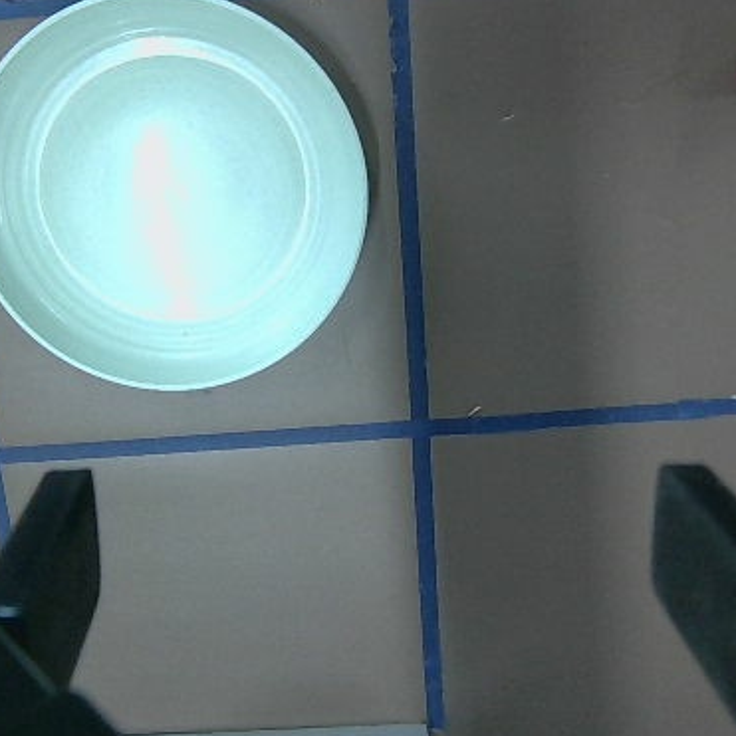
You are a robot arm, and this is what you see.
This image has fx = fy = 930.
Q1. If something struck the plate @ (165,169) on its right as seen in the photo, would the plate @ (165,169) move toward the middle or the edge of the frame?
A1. The edge.

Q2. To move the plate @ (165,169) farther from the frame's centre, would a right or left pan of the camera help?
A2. Right.

